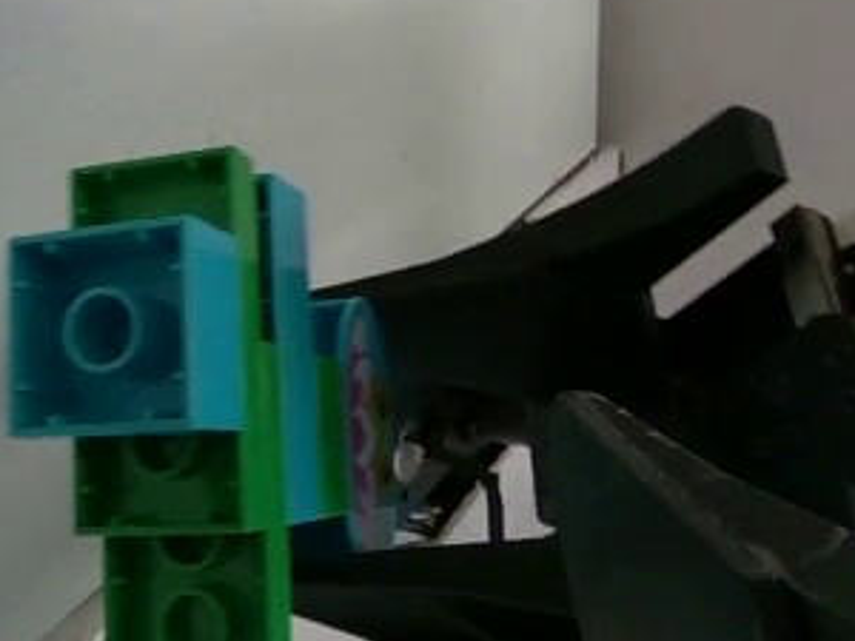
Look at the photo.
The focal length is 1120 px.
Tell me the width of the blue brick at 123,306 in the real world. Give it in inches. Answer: My estimate is 1.2 in.
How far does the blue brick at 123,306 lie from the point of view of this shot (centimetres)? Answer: Roughly 15.0 cm.
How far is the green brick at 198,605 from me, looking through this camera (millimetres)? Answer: Around 173 mm.
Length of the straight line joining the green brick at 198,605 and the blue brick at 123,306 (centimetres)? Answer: 5.3 cm
